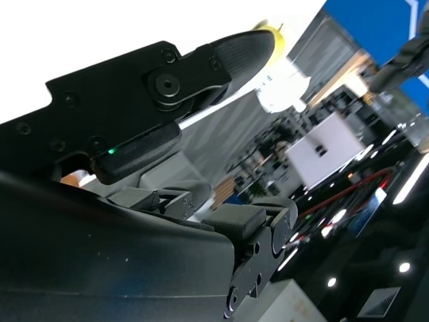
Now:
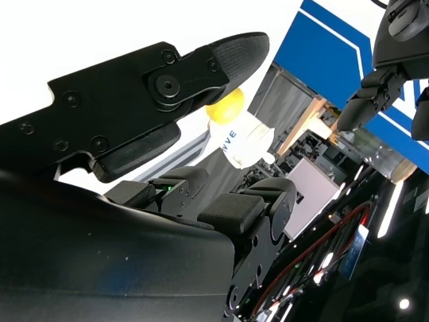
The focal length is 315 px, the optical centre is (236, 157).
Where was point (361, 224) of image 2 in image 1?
[380, 188]
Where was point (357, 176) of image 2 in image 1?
[386, 140]
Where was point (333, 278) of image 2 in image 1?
[340, 233]
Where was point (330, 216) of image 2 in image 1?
[350, 176]
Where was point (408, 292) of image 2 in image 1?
[411, 258]
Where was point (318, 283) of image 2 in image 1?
[325, 236]
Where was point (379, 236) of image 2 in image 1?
[395, 202]
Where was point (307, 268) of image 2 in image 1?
[318, 220]
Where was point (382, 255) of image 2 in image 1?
[394, 220]
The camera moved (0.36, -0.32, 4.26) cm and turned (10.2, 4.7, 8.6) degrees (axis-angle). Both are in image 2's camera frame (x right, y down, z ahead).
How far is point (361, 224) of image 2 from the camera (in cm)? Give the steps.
Same point in image 1: (380, 188)
Lens distortion: small
Without the rotation = (380, 188) rotated by (-10.2, -4.7, -8.6) degrees = (360, 224)
Disparity in x = 360 - 361 = -1 px, too small to triangulate
Depth ≈ 428.0 cm
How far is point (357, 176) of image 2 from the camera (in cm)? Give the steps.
Same point in image 1: (386, 140)
Lens distortion: small
Without the rotation = (386, 140) rotated by (-10.2, -4.7, -8.6) degrees = (356, 176)
Disparity in x = 356 - 357 = -1 px, too small to triangulate
Depth ≈ 492.0 cm
